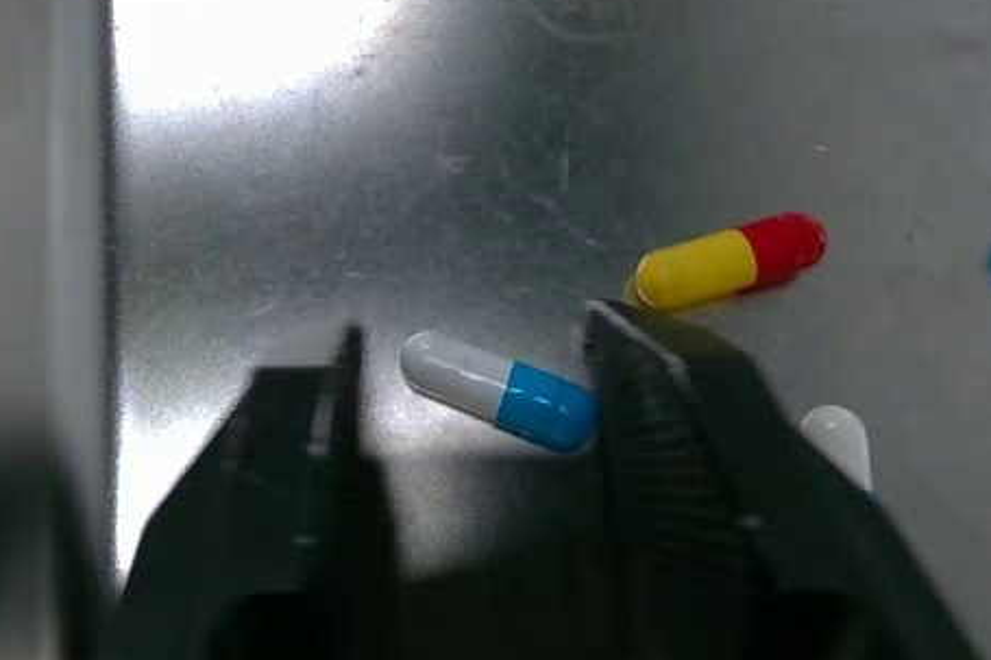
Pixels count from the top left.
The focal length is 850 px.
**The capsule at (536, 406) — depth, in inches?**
Approximately 3.9 inches.

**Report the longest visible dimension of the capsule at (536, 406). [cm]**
2.4 centimeters end to end.

